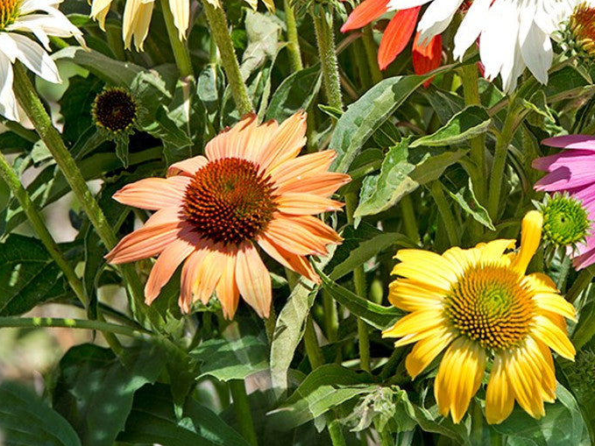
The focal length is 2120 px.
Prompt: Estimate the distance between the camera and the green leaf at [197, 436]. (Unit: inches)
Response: 26.5 in

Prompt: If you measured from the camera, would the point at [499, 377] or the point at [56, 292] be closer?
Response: The point at [499, 377]

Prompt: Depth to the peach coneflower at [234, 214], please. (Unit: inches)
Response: 24.0 in

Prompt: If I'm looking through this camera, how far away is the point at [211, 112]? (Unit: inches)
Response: 27.2 in

